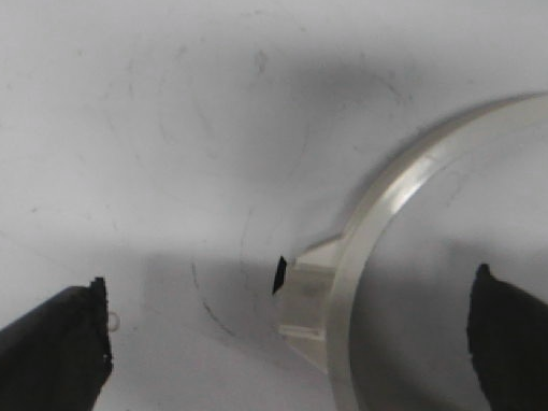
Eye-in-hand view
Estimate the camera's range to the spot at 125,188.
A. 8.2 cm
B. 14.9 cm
B
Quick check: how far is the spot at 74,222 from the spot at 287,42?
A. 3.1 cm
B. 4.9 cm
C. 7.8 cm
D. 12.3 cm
C
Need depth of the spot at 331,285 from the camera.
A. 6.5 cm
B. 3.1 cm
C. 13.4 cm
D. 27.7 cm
C
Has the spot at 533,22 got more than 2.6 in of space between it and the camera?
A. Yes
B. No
A
